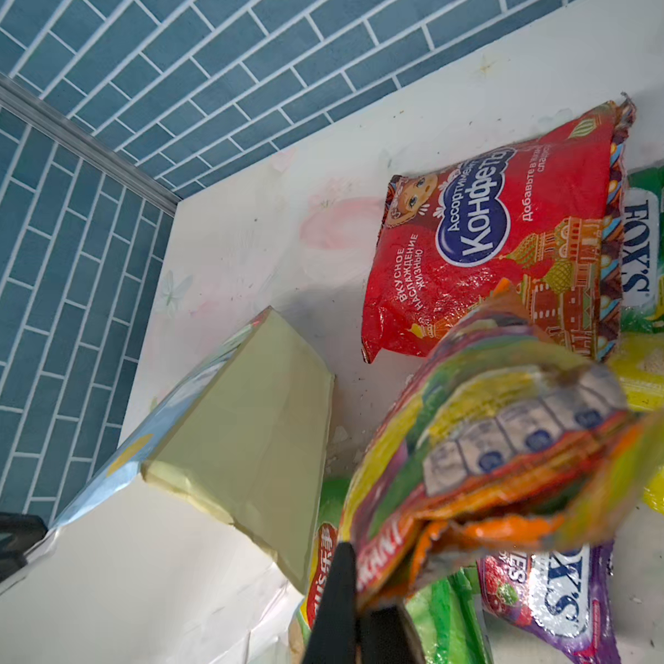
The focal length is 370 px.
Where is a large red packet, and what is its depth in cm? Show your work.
Position in the image: (514, 215)
Endpoints: (380, 231), (622, 228)
Span in pixels = √((622 - 380)² + (231 - 228)²) = 242 px
Real span ≈ 20.8 cm
Depth = focal length × real span / span in pixels = 370 × 20.8 / 242 = 31.8 cm
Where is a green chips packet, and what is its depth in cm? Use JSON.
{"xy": [662, 211], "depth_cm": 28.7}
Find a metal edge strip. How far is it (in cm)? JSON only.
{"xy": [35, 109], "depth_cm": 63.7}
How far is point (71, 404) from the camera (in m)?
0.67
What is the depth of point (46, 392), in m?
0.64
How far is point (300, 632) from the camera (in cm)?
27.3
